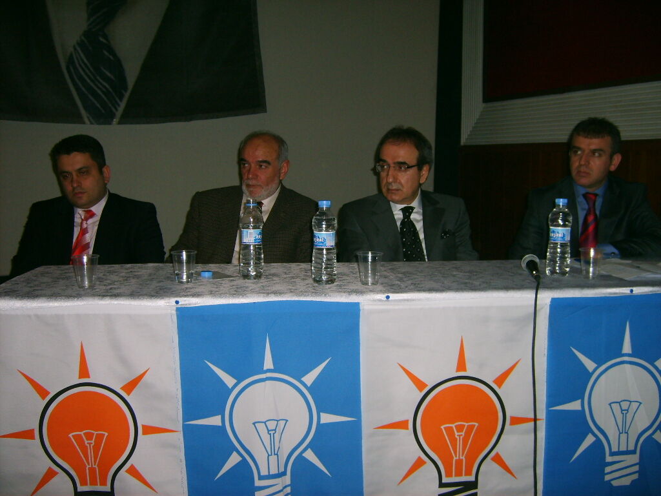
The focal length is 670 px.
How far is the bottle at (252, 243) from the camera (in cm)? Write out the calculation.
Edge pixels: (250, 198), (250, 279)
Actual size ≈ 21.9 cm
Apparent size = 279 - 198 = 81 px
Distance = focal length * actual size / apparent size = 670 * 21.9 / 81 = 181.1 cm
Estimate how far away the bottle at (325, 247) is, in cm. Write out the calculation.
Edge pixels: (323, 200), (323, 284)
Actual size ≈ 21.8 cm
Apparent size = 284 - 200 = 84 px
Distance = focal length * actual size / apparent size = 670 * 21.8 / 84 = 173.9 cm
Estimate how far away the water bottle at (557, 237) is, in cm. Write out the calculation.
Edge pixels: (560, 198), (557, 275)
Actual size ≈ 21.5 cm
Apparent size = sqrt((560 - 557)^2 + (275 - 198)^2) = 77 px
Distance = focal length * actual size / apparent size = 670 * 21.5 / 77 = 187.1 cm
